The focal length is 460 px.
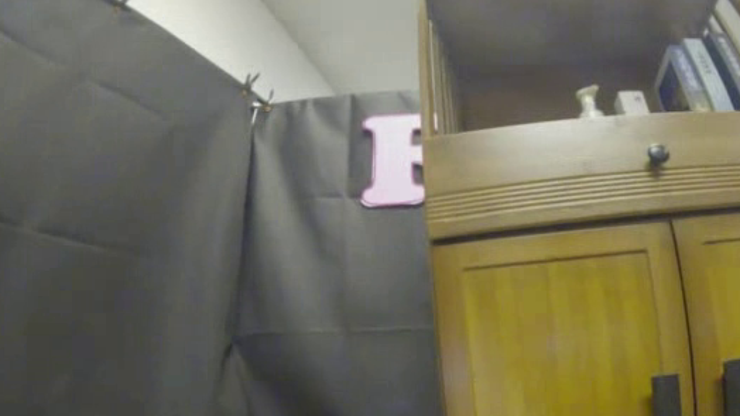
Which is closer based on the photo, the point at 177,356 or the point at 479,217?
the point at 479,217

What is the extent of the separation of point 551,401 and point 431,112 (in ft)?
1.55

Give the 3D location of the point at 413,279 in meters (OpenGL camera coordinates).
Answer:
(0.104, -0.200, -1.093)

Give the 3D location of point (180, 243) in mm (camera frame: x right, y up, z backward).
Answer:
(-463, -76, -1027)

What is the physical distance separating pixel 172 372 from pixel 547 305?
0.80 metres

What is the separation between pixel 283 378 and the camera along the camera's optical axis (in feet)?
3.44

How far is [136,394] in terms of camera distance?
2.472 feet

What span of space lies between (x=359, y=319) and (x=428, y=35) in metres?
0.75

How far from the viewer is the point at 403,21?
2.55 meters

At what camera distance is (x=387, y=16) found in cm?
250.8

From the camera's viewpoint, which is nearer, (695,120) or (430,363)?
(695,120)

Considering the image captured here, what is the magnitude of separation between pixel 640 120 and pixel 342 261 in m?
0.83

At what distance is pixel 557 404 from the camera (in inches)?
16.31

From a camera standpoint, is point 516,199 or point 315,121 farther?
point 315,121

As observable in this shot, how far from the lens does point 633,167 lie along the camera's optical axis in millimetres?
483

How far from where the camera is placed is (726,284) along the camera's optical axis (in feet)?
1.27

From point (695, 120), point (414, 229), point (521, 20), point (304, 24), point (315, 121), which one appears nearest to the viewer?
point (695, 120)

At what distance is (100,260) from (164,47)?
2.320 ft

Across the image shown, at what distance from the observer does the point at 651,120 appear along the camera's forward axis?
1.634ft

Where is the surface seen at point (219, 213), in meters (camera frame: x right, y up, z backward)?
(-0.411, -0.004, -1.188)

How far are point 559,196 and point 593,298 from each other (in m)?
0.14

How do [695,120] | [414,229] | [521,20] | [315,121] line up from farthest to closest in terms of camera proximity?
[315,121] > [414,229] > [521,20] > [695,120]

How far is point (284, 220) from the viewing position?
1246 mm
